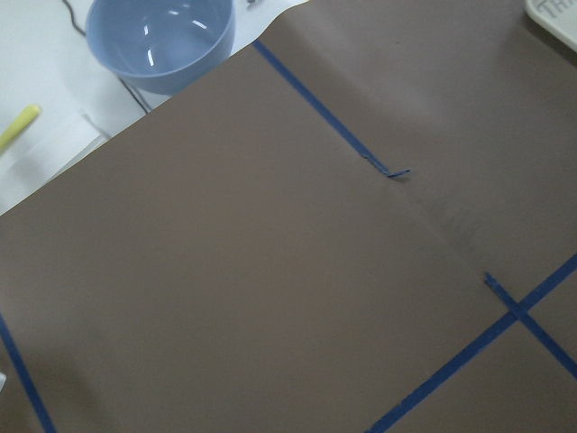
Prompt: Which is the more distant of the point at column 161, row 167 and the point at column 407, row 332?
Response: The point at column 161, row 167.

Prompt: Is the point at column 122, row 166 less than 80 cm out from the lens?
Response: Yes.

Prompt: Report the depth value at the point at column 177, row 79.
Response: 50.7 cm.

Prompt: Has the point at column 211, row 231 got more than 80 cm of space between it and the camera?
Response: No.

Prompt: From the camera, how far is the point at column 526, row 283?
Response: 37.2 cm.

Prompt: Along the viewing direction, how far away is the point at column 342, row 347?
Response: 37.3 cm.

